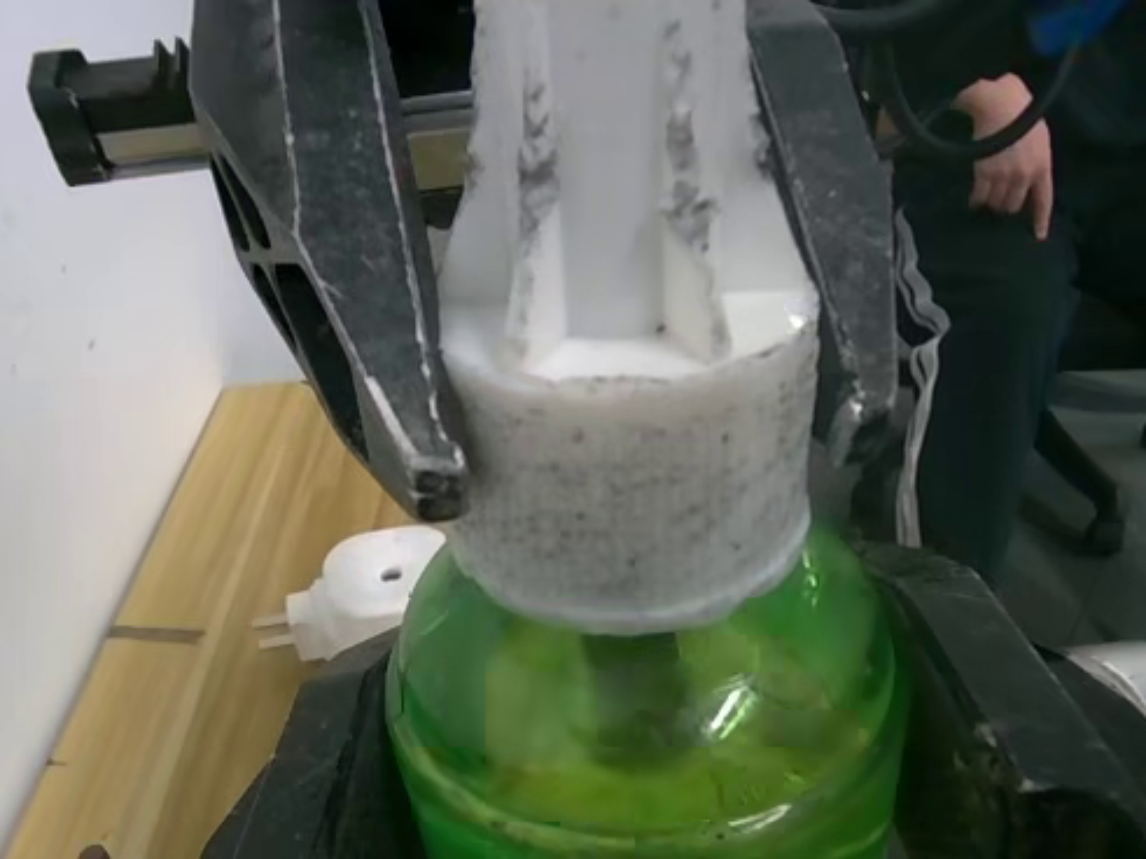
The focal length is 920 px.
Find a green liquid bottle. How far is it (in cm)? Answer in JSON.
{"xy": [657, 815], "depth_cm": 6.6}
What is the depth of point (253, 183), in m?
0.07
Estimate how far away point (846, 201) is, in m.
0.07
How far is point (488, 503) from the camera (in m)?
0.06
